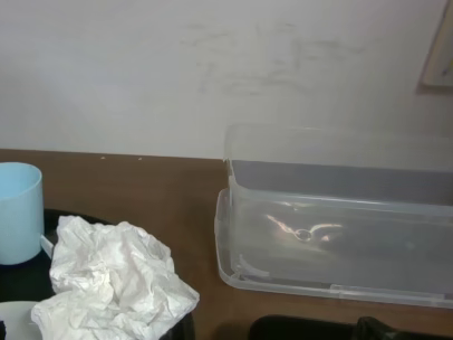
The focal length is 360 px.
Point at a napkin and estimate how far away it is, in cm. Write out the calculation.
Pixel: (123, 300)
Endpoints: (38, 324), (163, 245)
Span in pixels = √((163 − 38)² + (324 − 245)²) = 148 px
Real span ≈ 11.3 cm
Depth = focal length × real span ÷ span in pixels = 360 × 11.3 ÷ 148 = 27.5 cm
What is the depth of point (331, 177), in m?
0.474
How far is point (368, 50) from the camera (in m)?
0.527
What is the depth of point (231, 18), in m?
0.518
